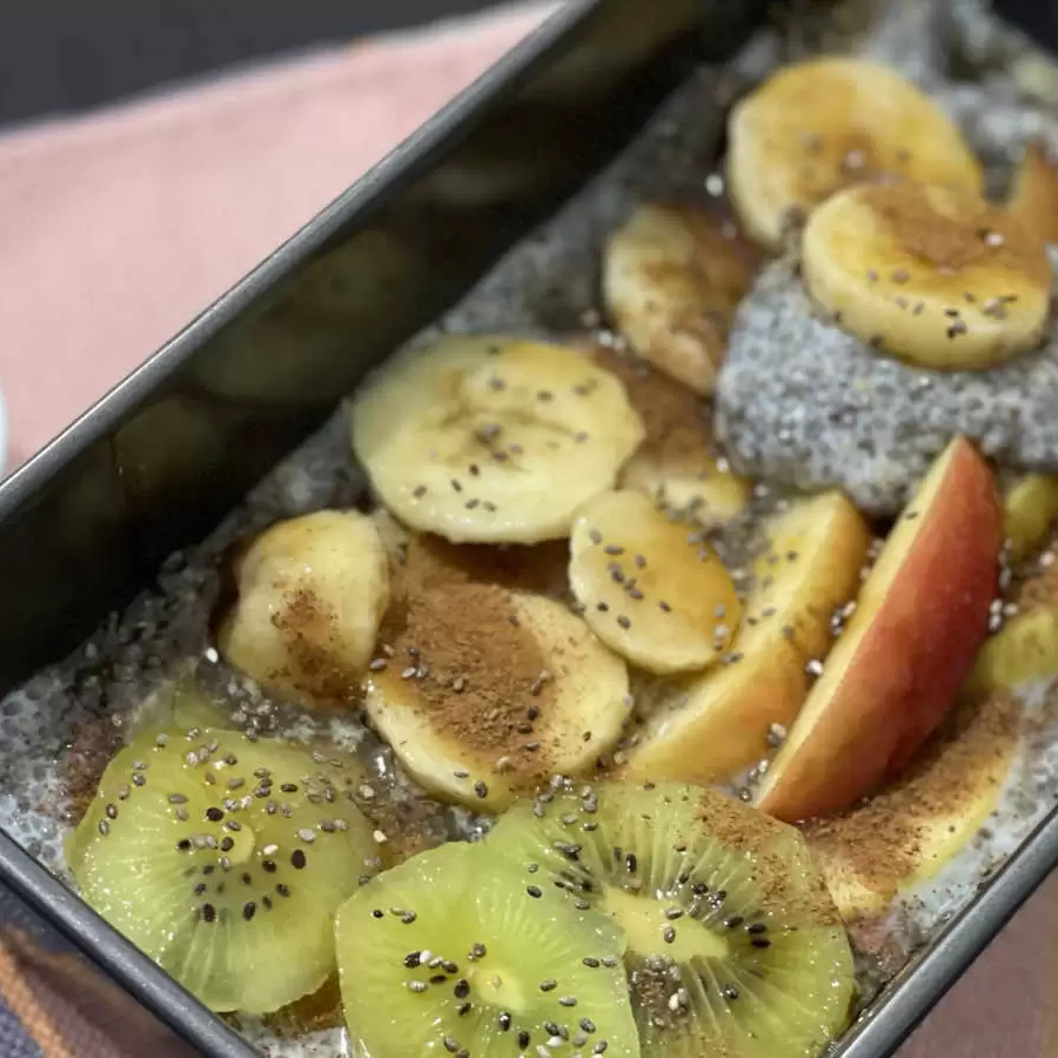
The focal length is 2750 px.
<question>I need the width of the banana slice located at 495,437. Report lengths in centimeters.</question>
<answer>2.8 cm.</answer>
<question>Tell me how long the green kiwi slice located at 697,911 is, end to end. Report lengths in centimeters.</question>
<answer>4.6 cm.</answer>
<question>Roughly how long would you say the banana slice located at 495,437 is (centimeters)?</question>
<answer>3.9 cm.</answer>
